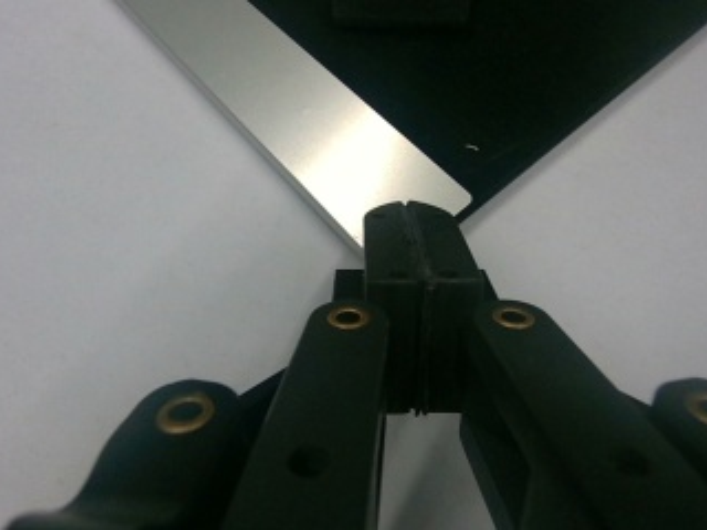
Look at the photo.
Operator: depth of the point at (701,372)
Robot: 97 millimetres
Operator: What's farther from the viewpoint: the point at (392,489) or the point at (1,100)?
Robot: the point at (1,100)
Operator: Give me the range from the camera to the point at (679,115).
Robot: 127 millimetres
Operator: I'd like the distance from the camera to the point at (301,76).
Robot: 142 millimetres
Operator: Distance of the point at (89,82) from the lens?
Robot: 148 millimetres
